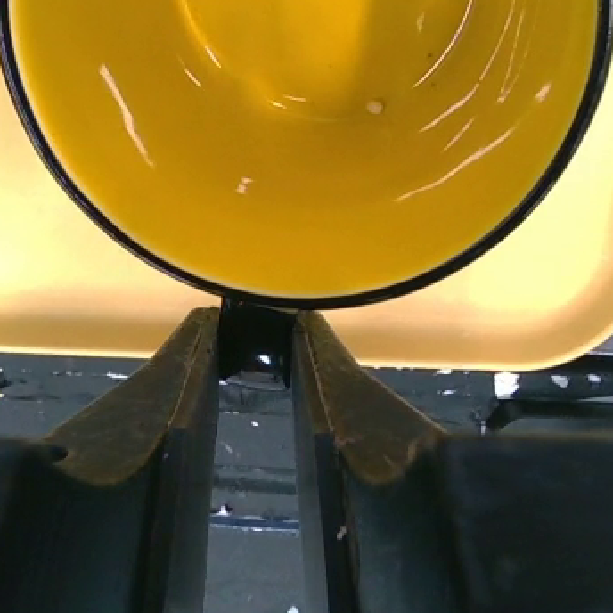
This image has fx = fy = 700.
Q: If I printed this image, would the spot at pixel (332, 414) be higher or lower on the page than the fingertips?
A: In the image, the spot at pixel (332, 414) appears lower than the fingertips.
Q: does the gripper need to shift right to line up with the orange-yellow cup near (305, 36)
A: yes
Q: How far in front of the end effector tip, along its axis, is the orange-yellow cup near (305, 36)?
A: Around 5.4 centimetres to go.
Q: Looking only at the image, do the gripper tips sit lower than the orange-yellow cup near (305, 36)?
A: Yes.
